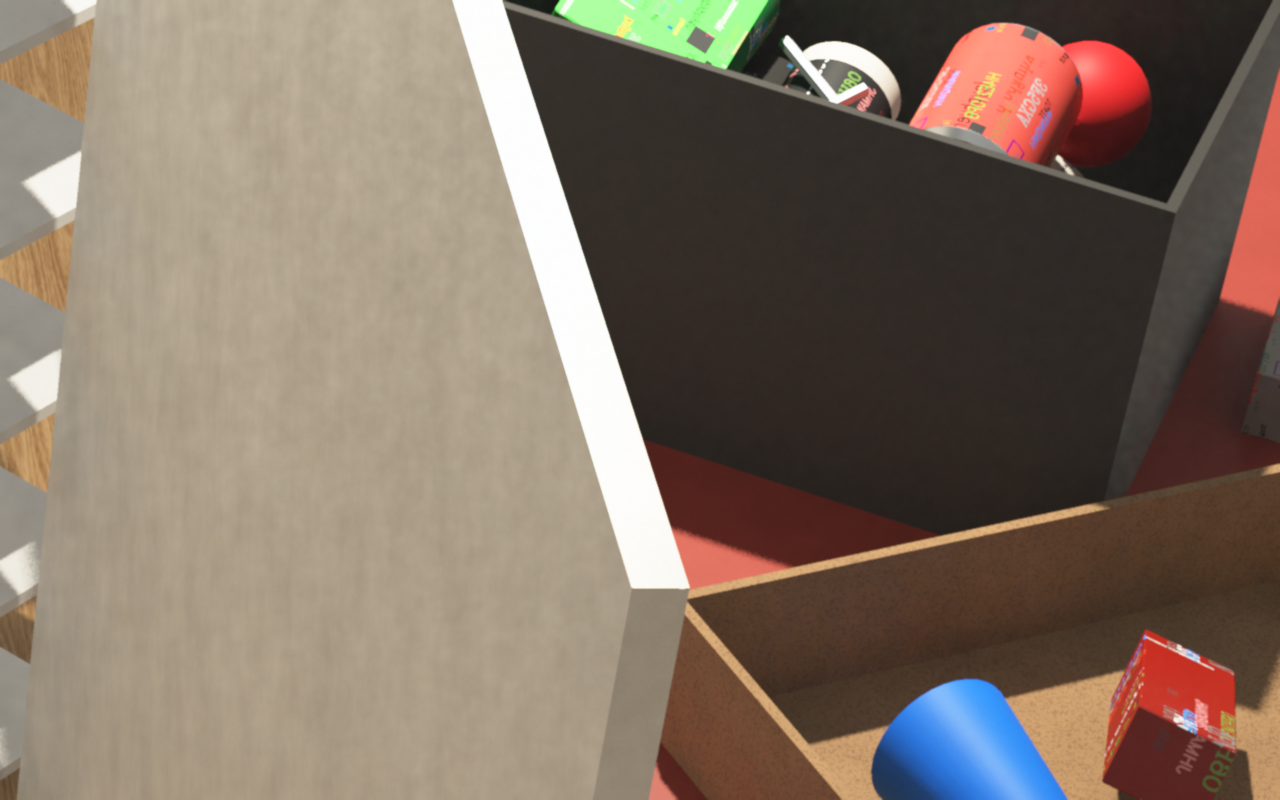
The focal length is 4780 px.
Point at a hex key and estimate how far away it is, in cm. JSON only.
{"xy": [818, 79], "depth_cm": 249.9}
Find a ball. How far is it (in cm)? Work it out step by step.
Pixel: (1106, 105)
Edge pixels: (1103, 164), (1108, 44)
Span in the image = √((1108 − 1103)² + (164 − 44)²) = 120 px
Actual span ≈ 6.3 cm
Distance from the camera = focal length × actual span / span in the image = 4780 × 6.3 / 120 = 250.9 cm
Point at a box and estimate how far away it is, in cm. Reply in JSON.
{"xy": [1170, 724], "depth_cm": 210.8}
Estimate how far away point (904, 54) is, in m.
2.628
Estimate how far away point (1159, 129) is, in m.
2.598
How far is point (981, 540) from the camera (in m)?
2.290
